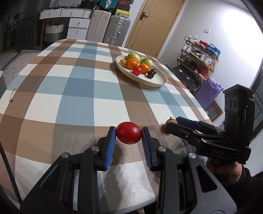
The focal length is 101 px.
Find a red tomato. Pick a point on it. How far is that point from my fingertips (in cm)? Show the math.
Where the fingertips would meet: pixel (128, 129), depth ~ 13.1 cm
Red tomato: pixel (129, 135), depth ~ 11.4 cm
Forward = object depth - fingertip depth = 11.4 - 13.1 = -1.7 cm
Right of the fingertips ~ 0.1 cm
Down from the fingertips ~ 0.3 cm
Straight-line distance = sqrt(forward**2 + right**2 + down**2) = sqrt((-1.7)**2 + 0.1**2 + 0.3**2) = 1.7 cm
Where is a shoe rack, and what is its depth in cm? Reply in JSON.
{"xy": [197, 64], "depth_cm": 129.1}
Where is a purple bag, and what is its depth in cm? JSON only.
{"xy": [208, 92], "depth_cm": 107.5}
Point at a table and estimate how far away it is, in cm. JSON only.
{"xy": [74, 92], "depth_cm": 18.6}
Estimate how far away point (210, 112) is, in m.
1.169
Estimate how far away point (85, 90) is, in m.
0.202
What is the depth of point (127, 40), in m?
2.034
